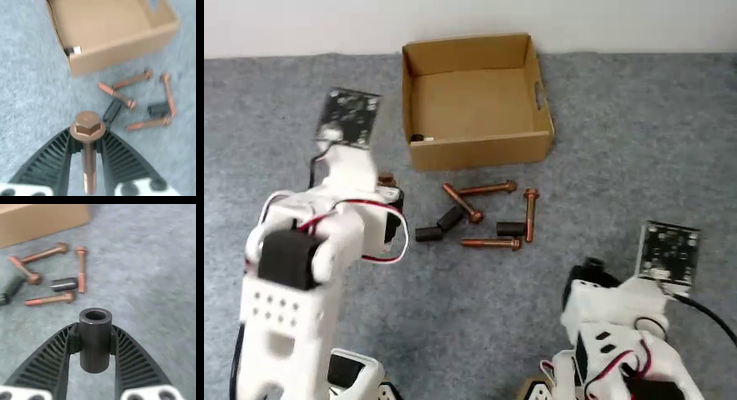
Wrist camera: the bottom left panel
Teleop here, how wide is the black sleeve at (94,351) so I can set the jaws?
19 mm.
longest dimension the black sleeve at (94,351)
43 mm.
